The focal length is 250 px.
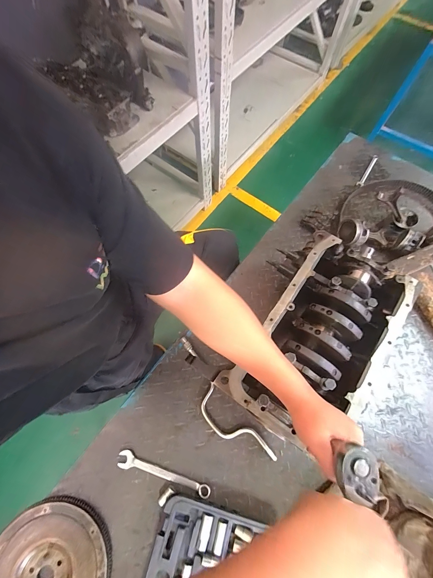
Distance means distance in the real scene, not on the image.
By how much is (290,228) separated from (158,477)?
848 mm

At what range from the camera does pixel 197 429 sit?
26.10 inches

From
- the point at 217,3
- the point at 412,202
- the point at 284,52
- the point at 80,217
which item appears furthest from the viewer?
the point at 284,52

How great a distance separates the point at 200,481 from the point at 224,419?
15.2 cm

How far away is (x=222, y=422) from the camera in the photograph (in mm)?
669

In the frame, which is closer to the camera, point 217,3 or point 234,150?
point 217,3

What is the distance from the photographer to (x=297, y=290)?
524mm

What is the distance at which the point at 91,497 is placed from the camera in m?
0.611

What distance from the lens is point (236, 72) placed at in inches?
44.98

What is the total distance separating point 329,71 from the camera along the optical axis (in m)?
2.095

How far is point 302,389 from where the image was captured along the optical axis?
34.0cm

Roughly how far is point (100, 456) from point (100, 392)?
0.958ft

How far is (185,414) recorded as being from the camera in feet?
2.212

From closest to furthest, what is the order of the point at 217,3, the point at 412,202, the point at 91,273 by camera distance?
the point at 91,273, the point at 412,202, the point at 217,3

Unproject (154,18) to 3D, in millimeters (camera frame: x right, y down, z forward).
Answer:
(-288, -1253, 1144)

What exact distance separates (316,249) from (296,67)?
230.7cm

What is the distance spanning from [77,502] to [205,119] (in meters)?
1.458

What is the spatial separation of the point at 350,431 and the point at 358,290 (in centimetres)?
30.8

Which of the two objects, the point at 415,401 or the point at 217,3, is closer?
the point at 415,401

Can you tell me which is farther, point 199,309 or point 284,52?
point 284,52

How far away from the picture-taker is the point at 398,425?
0.671 metres

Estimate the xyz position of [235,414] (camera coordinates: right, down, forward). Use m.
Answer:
(0.053, 0.344, 0.679)

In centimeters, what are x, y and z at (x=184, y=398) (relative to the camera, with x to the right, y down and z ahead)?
(-9.0, 30.5, 69.2)
